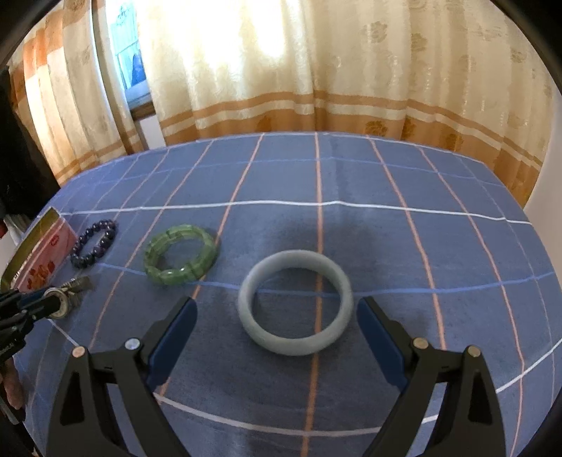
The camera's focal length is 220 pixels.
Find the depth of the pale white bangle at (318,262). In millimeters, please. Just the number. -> 146
